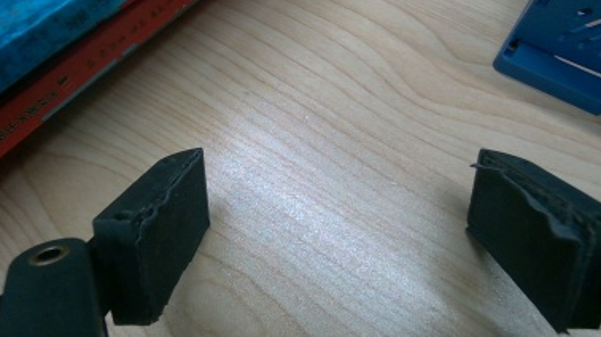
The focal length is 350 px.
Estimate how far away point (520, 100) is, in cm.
12.7
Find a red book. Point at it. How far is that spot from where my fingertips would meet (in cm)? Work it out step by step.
Where the fingertips would meet: at (334, 166), depth ≈ 11.2 cm
Red book: at (10, 120), depth ≈ 10.9 cm
Forward = object depth - fingertip depth = 10.9 - 11.2 = -0.3 cm
Right of the fingertips ≈ -10.4 cm
Down from the fingertips ≈ -1.5 cm
Total distance = sqrt(forward^2 + right^2 + down^2) = sqrt((-0.3)^2 + (-10.4)^2 + (-1.5)^2) = 10.5 cm
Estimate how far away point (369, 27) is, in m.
0.145
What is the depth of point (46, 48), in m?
0.106
